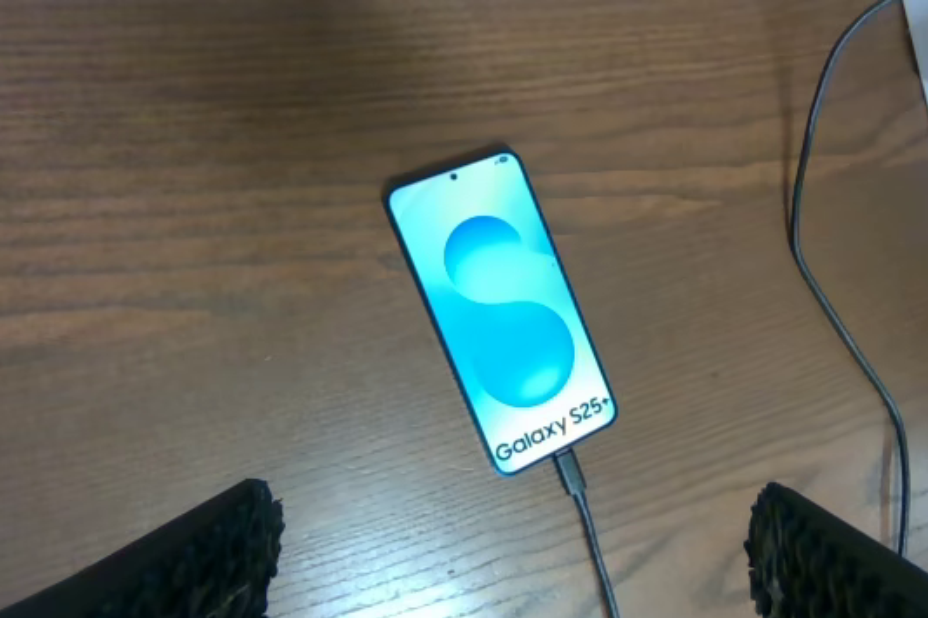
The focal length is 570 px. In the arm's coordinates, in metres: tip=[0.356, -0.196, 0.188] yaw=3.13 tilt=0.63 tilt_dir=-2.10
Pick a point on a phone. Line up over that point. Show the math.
Phone: pixel (464, 206)
Spot straight below the gripper: (382, 412)
Offset right in the image ~ 0.036 m
Offset up in the image ~ 0.103 m
Image right, in the arm's axes = (cos(yaw), sin(yaw)) = (cos(3.13), sin(3.13)) = (-1.000, 0.012)
Image up, in the arm's axes = (-sin(yaw), cos(yaw)) = (-0.012, -1.000)
Move = offset right * image right + offset up * image up = 0.036 * (-1.000, 0.012) + 0.103 * (-0.012, -1.000) = (-0.037, -0.103) m
Target = tip + move = (0.356, -0.196) + (-0.037, -0.103) = (0.319, -0.299) m
Length of the move = sqrt((-0.037)**2 + (-0.103)**2) = 0.109 m
Already lined up (within 0.02 m)? 0.109 >= 0.02, so no
